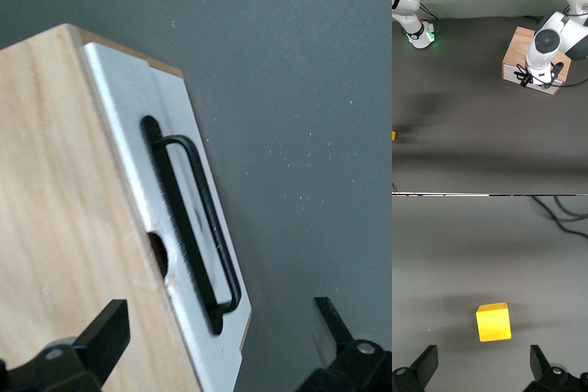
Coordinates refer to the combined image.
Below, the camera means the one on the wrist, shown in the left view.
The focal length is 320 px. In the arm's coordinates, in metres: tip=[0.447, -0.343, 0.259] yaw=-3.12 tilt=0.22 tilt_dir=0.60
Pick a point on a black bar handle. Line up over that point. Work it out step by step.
Black bar handle: pixel (211, 214)
Going straight down, the gripper lands at: (271, 203)
Offset right in the picture ≈ -0.034 m
Offset up in the picture ≈ 0.028 m (as if seen from straight overhead; perspective puts the point's pixel below the landing spot)
Picture right, in the arm's axes = (cos(yaw), sin(yaw)) = (cos(-3.12), sin(-3.12)) = (-1.000, -0.022)
Picture up, in the arm's axes = (-sin(yaw), cos(yaw)) = (0.022, -1.000)
Move = offset right * picture right + offset up * picture up = -0.034 * (-1.000, -0.022) + 0.028 * (0.022, -1.000) = (0.035, -0.027) m
Goal = tip + move = (0.447, -0.343) + (0.035, -0.027) = (0.482, -0.370) m
Length of the move = sqrt(0.035^2 + (-0.027)^2) = 0.044 m
Lined up already (within 0.02 m)? 0.044 >= 0.02, so no
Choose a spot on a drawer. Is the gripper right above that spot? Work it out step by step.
Drawer: pixel (134, 122)
Going straight down, the gripper lands at: (271, 203)
Offset right in the picture ≈ -0.089 m
Offset up in the picture ≈ 0.104 m
Picture right, in the arm's axes = (cos(yaw), sin(yaw)) = (cos(-3.12), sin(-3.12)) = (-1.000, -0.022)
Picture up, in the arm's axes = (-sin(yaw), cos(yaw)) = (0.022, -1.000)
Move = offset right * picture right + offset up * picture up = -0.089 * (-1.000, -0.022) + 0.104 * (0.022, -1.000) = (0.091, -0.102) m
Goal = tip + move = (0.447, -0.343) + (0.091, -0.102) = (0.538, -0.445) m
Length of the move = sqrt(0.091^2 + (-0.102)^2) = 0.137 m
Lined up (within 0.02 m)? 0.137 >= 0.02, so no
